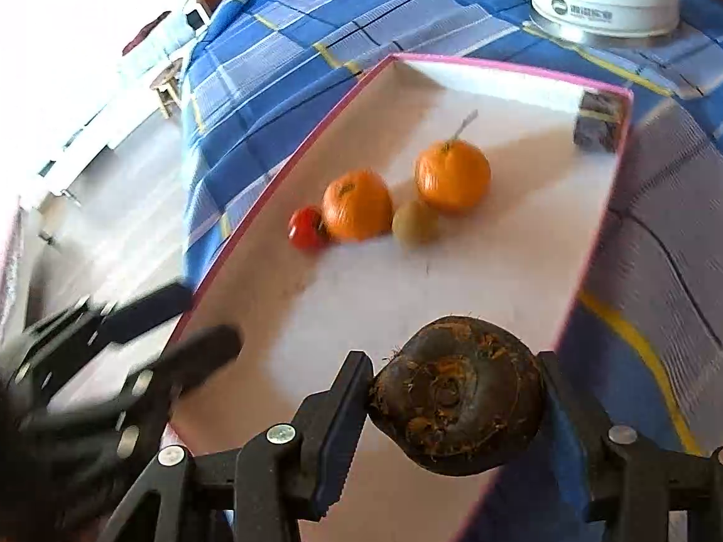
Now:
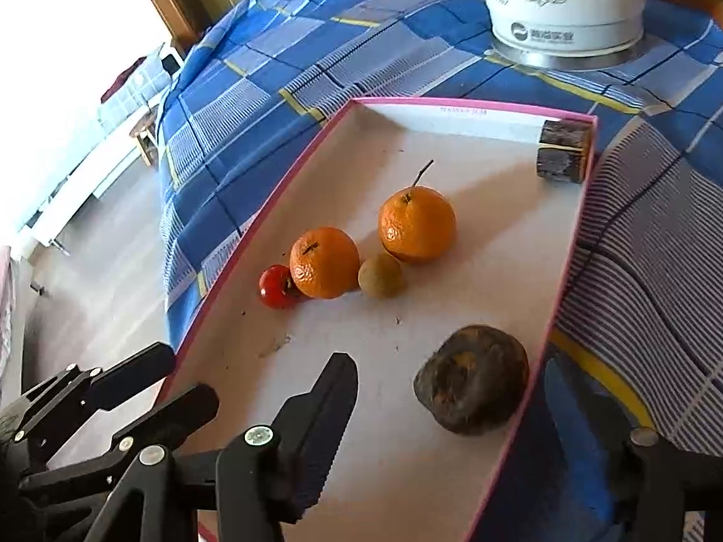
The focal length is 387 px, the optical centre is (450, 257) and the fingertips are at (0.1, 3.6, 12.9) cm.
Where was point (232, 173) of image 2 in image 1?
[263, 119]
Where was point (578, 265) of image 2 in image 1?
[609, 228]
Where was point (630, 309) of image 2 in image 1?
[655, 274]
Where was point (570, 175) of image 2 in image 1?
[604, 143]
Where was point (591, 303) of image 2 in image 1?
[620, 263]
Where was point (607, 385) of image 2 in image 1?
[631, 342]
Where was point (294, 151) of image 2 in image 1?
[328, 101]
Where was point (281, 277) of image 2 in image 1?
[312, 218]
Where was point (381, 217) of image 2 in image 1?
[419, 166]
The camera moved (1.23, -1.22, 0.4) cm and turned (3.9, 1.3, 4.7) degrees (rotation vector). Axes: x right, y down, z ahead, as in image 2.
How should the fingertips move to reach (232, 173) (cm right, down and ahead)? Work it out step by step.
Match in image 1: (263, 119)
Lens distortion: too large to triangulate
Depth ≈ 28.0 cm
Right of the camera ≈ -18.2 cm
Down from the camera ≈ -7.0 cm
Offset = (right, down, depth) - fingertips = (-18.2, -7.0, 28.0) - (0.1, 3.6, 12.9) = (-18.3, -10.6, 15.1) cm
Would the fingertips close on that exact spot? no
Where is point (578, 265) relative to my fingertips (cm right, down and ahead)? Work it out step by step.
Match in image 1: (609, 228)
Lens distortion: too large to triangulate
Depth ≈ 18.1 cm
Right of the camera ≈ 6.2 cm
Down from the camera ≈ 0.4 cm
Offset = (right, down, depth) - fingertips = (6.2, 0.4, 18.1) - (0.1, 3.6, 12.9) = (6.1, -3.2, 5.2) cm
Would the fingertips close on that exact spot? no
